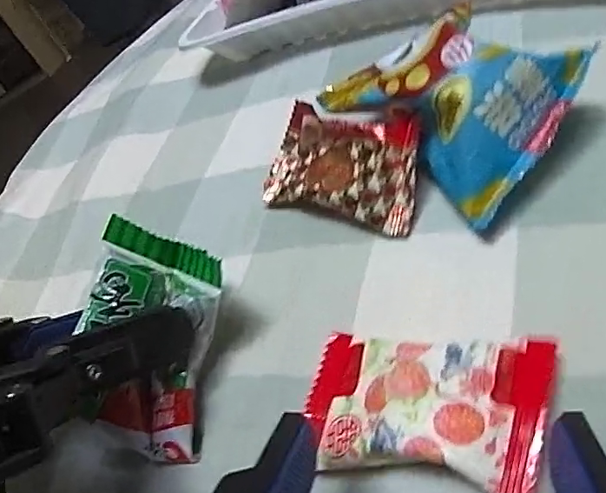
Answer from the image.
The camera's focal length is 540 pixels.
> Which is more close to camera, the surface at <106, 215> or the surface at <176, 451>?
surface at <176, 451>
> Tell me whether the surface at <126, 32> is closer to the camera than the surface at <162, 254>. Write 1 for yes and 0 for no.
0
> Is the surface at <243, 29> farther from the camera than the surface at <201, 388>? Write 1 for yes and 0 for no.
1
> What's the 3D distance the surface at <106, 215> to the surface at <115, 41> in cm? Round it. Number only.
248
